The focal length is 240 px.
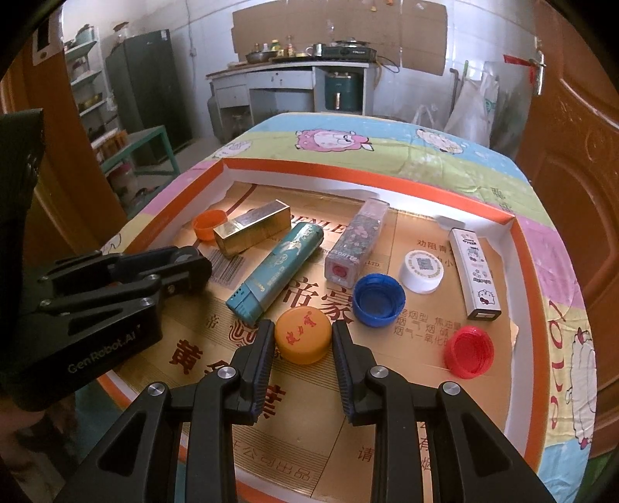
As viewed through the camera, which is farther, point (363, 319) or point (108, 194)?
point (108, 194)

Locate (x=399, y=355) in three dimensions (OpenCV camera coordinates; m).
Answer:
(0.052, 0.050, 0.119)

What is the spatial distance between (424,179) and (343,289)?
0.19m

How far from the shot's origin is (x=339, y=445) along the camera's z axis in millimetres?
93

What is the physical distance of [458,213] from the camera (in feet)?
0.57

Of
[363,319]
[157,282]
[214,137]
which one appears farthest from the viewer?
[214,137]

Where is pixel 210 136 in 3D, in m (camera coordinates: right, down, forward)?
(-1.071, -1.454, 2.270)

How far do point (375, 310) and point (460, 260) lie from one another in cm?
8.1

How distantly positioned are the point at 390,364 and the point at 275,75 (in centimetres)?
170.6

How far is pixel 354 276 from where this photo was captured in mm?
141

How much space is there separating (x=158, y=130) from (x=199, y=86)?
1.37m

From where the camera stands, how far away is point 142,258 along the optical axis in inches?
5.36

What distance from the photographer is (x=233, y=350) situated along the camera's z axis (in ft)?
0.42

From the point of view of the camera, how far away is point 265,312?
14.1 cm

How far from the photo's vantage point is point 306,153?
29.8 cm

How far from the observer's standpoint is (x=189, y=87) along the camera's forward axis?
72.72 inches

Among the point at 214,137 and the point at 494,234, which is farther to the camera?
the point at 214,137

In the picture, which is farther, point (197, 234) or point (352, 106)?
point (352, 106)

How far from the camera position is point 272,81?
124.2 cm

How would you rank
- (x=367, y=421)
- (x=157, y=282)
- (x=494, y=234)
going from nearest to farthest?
(x=367, y=421) < (x=157, y=282) < (x=494, y=234)

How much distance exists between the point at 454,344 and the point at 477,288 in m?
0.04

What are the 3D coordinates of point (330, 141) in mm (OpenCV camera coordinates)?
(37, -185, 323)

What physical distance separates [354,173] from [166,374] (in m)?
0.21
